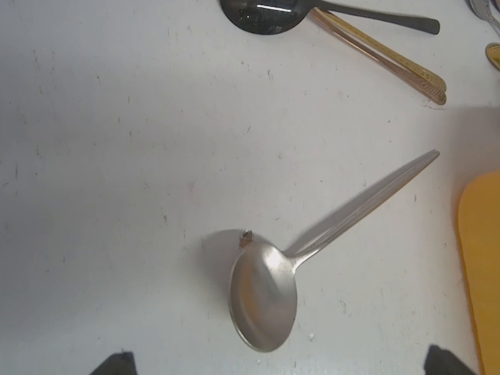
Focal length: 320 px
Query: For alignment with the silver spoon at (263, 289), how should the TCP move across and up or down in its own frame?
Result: Right by 2 millimetres, down by 47 millimetres.
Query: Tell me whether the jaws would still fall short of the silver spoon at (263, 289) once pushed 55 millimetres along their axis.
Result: Yes.
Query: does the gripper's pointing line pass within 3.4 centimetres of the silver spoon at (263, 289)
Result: No.
